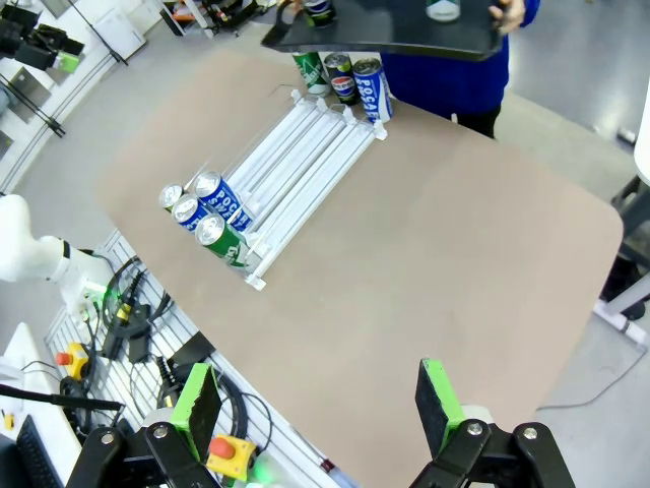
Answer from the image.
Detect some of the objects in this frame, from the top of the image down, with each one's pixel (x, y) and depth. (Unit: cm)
- black Pepsi can: [338, 66]; 63.9 cm
- green soda can: [312, 70]; 70.1 cm
- blue Pocari can: [372, 83]; 60.8 cm
- white can rack: [288, 174]; 70.6 cm
- blue Pocari can: [210, 186]; 56.8 cm
- blue Pocari can: [188, 210]; 56.0 cm
- green soda can: [212, 232]; 52.7 cm

